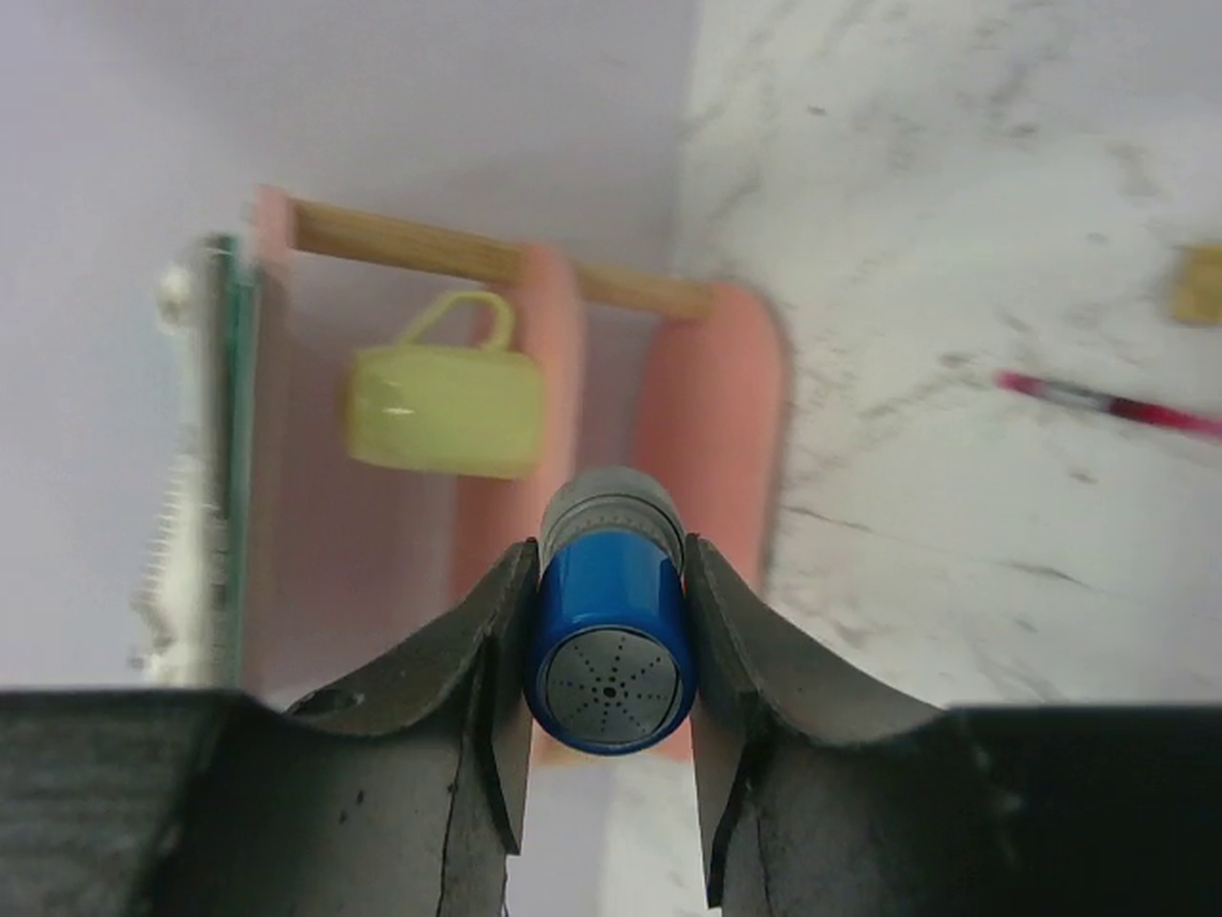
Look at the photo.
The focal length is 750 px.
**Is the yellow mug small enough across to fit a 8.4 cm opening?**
No.

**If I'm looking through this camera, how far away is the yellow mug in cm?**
Roughly 43.4 cm.

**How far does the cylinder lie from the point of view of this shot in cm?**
Roughly 8.1 cm.

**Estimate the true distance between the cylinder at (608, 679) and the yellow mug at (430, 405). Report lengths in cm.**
Roughly 37.4 cm.

